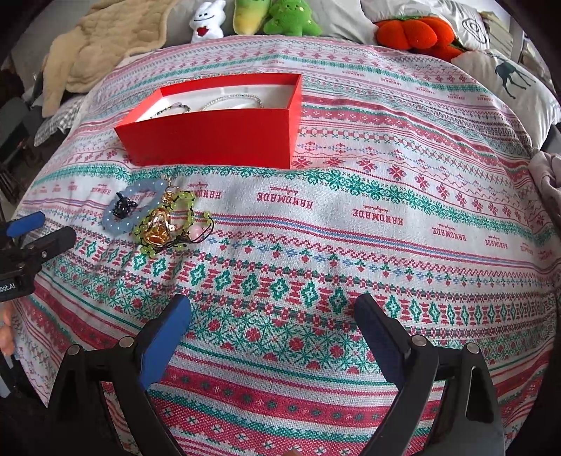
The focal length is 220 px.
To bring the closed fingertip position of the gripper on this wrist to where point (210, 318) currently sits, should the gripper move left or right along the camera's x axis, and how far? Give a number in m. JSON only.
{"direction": "left", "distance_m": 0.036}

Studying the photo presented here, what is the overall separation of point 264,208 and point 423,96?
36.2cm

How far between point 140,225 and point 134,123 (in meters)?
0.098

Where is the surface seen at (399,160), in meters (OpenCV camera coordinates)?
(0.118, -0.072, 0.169)

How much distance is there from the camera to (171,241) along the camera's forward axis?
14.2 centimetres

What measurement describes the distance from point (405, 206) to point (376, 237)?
4.1 centimetres

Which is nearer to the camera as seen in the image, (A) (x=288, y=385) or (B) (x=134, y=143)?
(A) (x=288, y=385)

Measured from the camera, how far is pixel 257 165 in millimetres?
176

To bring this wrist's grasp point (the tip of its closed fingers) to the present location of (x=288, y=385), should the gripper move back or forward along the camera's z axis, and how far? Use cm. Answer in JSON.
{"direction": "back", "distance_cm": 4.0}

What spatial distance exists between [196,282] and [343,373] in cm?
10.1

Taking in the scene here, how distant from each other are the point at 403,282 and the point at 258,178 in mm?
129

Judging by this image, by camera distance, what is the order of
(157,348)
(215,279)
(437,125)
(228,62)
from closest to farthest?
1. (157,348)
2. (215,279)
3. (437,125)
4. (228,62)

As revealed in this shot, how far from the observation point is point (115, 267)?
13.4 cm

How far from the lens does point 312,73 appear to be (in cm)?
27.4

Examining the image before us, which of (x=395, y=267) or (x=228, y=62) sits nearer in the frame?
(x=395, y=267)

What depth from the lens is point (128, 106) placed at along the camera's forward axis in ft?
0.908

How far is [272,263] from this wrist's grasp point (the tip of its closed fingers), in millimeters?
21

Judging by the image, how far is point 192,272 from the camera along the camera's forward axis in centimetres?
13.2

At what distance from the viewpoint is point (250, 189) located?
0.158 meters

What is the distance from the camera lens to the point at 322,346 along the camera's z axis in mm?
99

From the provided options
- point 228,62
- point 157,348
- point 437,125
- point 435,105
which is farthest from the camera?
point 228,62

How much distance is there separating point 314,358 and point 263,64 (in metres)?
0.420

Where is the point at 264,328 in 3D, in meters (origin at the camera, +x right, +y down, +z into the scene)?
(-0.005, 0.047, 0.103)

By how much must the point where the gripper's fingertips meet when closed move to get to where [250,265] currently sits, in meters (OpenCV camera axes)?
(-0.016, -0.018, 0.006)

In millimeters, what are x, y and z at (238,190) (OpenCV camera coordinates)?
(-28, -35, 160)

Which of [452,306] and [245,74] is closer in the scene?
[452,306]

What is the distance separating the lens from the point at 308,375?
0.297ft
